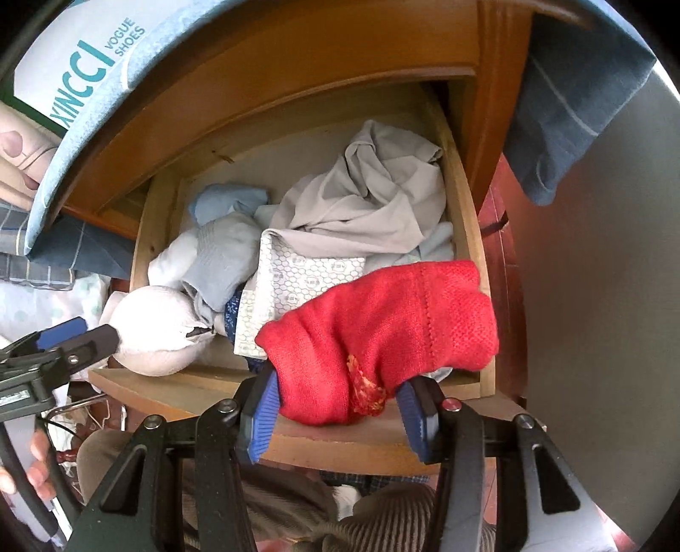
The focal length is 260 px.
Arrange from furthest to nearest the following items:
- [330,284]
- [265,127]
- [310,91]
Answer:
[265,127] > [330,284] > [310,91]

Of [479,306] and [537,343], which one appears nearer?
[479,306]

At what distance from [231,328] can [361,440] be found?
0.164 m

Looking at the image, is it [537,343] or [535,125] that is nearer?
[535,125]

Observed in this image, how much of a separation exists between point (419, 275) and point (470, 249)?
7.8 cm

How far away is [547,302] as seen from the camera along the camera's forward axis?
26.8cm

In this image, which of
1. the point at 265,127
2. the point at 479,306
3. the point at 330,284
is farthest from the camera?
the point at 265,127

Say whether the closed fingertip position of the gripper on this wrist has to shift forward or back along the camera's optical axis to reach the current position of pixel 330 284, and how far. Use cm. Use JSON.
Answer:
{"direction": "forward", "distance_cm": 6.3}

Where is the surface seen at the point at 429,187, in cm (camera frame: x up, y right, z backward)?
(8.2, 7.4, -19.6)

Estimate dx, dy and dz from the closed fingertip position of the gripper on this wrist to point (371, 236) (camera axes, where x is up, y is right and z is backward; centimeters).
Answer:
(7.4, 2.2, -6.1)

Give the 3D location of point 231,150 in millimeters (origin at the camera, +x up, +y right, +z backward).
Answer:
(196, -156, -318)

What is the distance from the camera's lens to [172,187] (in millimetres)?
331

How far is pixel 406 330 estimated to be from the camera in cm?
10.0

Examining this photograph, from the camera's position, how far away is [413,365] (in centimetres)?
9.5

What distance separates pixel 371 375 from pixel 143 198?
0.396 metres

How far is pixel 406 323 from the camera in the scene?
0.101 m

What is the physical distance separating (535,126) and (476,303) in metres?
0.135

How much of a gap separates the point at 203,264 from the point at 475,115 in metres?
0.248

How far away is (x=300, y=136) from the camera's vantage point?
30.6 centimetres

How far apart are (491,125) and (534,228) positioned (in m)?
0.224

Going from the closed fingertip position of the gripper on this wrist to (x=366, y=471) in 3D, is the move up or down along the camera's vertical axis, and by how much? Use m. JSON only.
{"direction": "down", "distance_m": 0.043}

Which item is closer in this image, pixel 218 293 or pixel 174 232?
pixel 218 293

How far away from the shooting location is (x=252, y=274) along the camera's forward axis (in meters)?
0.218

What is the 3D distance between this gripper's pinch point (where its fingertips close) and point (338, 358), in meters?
0.020

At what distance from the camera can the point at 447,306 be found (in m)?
0.100

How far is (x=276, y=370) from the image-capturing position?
0.105 metres

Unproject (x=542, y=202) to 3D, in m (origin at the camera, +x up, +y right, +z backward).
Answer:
(0.069, 0.166, -0.158)
